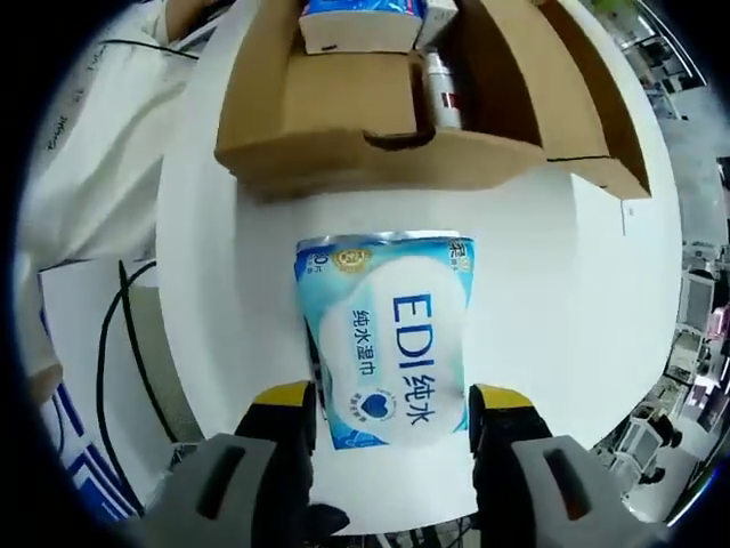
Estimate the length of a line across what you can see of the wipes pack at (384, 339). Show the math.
Physical span ≈ 7.3 cm
Opposite edges: (315, 343), (461, 335)
Apparent span = √((461 - 315)² + (343 - 335)²) = 146 px
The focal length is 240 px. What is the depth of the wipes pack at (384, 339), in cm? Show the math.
Distance from the camera = focal length × physical span / apparent span = 240 × 7.3 / 146 = 12.0 cm
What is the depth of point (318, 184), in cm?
13.9
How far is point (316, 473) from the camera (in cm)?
19.3
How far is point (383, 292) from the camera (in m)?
0.110
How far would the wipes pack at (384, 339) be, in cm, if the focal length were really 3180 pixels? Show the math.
Distance from the camera = focal length × physical span / apparent span = 3180 × 7.3 / 146 = 159.0 cm
